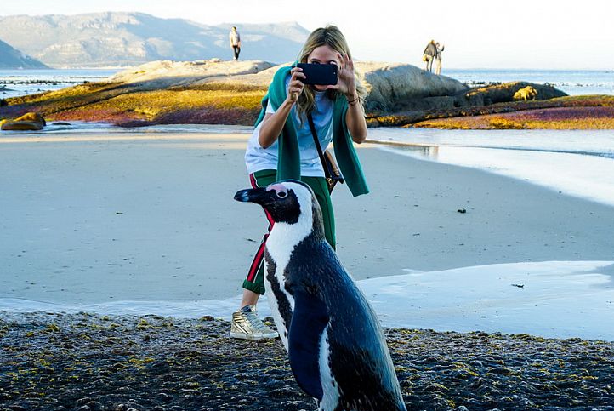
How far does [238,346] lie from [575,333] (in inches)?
88.7

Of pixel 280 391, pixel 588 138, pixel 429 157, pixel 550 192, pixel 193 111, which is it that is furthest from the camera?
pixel 193 111

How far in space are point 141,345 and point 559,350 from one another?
2.47 metres

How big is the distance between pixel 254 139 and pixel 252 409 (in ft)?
4.95

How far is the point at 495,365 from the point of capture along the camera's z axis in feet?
12.4

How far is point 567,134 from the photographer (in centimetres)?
1996

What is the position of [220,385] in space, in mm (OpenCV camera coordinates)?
(-419, 875, 3427)

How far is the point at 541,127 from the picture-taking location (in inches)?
854

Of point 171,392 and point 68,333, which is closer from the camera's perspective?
point 171,392

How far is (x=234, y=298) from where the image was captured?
17.9 ft

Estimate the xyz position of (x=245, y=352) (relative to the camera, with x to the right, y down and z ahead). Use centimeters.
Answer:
(-36, 85, 407)

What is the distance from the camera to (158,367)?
3.77 m

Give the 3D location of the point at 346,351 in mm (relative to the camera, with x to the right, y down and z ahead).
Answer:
(145, 534, 2588)

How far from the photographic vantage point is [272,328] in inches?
181

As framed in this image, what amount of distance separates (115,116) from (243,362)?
21.0 meters

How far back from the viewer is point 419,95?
92.8 ft

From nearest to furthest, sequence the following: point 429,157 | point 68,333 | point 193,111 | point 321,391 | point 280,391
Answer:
point 321,391 < point 280,391 < point 68,333 < point 429,157 < point 193,111

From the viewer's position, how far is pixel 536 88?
31.9 m

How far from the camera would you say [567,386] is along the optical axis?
11.4 ft

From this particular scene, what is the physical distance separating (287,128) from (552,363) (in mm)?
1920

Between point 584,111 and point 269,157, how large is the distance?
22.1 meters

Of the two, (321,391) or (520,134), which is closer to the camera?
(321,391)

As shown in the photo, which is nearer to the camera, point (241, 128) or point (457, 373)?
point (457, 373)
